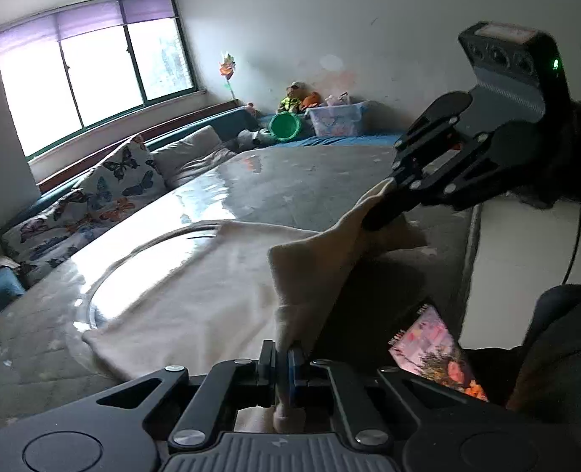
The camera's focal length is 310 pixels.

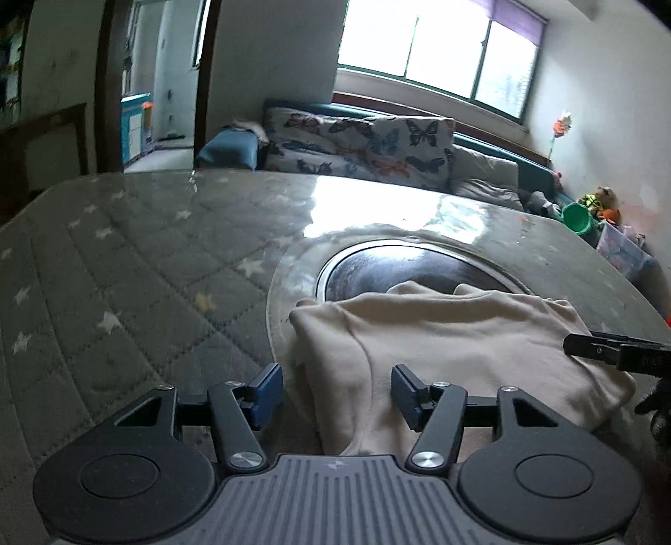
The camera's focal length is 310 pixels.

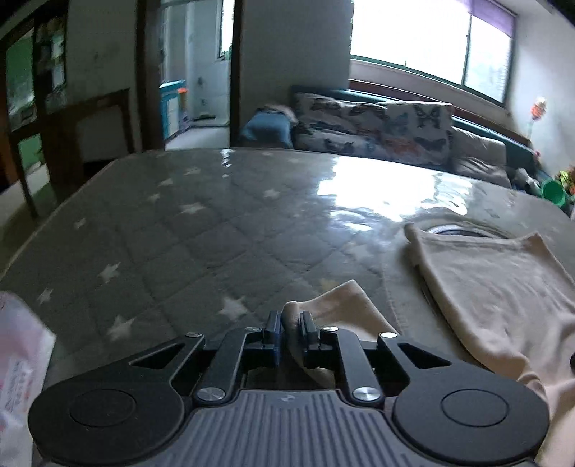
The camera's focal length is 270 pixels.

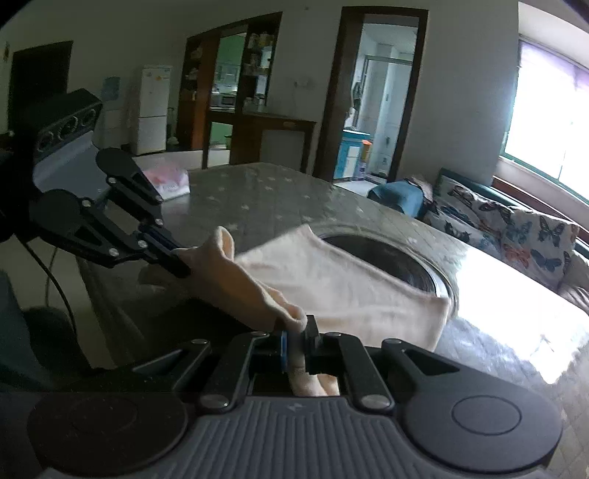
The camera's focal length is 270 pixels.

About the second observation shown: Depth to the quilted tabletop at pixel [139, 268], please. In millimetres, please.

Looks like 243 mm.

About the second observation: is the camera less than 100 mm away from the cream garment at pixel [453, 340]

Nope.

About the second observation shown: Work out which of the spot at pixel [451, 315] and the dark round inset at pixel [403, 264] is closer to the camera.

The spot at pixel [451, 315] sits closer.

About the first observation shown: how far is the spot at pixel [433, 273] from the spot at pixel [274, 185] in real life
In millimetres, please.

approx 392 mm

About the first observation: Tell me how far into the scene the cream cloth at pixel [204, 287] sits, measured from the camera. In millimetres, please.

Around 348 mm.

